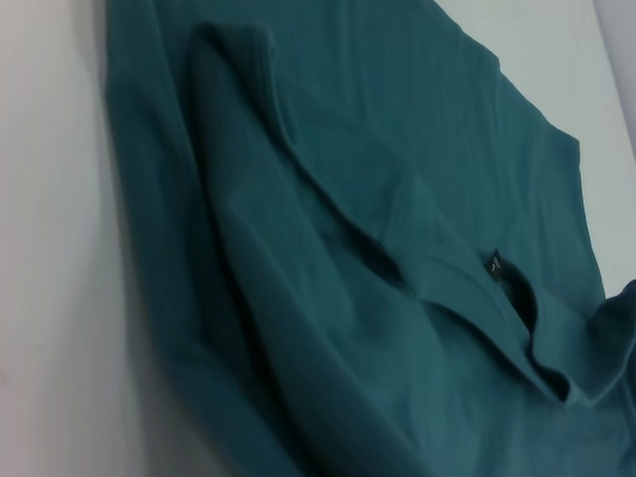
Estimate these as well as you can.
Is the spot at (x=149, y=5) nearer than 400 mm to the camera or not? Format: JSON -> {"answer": true}
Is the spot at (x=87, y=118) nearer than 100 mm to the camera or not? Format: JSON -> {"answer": false}
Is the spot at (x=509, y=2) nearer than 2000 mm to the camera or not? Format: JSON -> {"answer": true}
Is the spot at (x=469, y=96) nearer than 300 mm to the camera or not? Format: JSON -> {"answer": false}
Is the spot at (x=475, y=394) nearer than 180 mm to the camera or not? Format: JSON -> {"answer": false}
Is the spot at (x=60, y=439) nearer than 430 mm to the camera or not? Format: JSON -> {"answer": true}
